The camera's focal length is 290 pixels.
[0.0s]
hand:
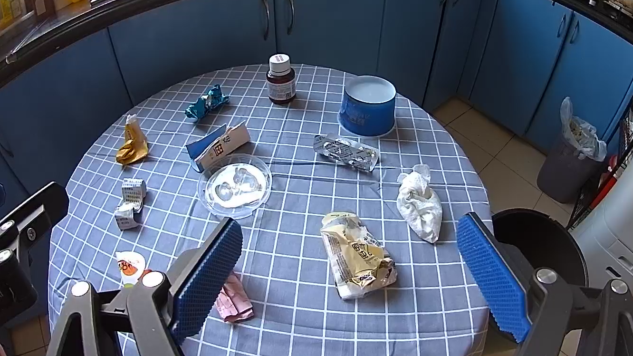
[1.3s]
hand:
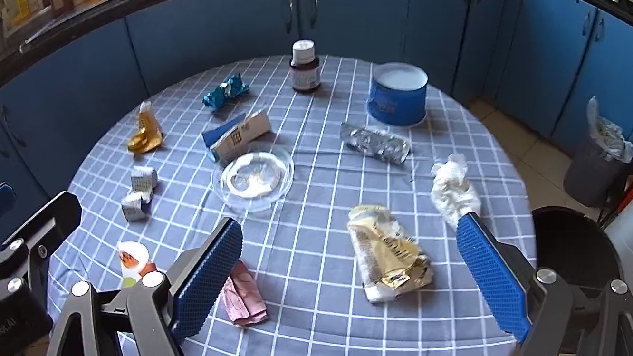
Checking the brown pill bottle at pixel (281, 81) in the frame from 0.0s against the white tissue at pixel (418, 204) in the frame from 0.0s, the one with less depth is the white tissue.
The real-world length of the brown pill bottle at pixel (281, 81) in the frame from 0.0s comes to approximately 3 in.
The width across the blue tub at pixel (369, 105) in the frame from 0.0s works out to 3 in.
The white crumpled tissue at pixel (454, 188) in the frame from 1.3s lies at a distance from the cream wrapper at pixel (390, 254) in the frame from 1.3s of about 4 in.
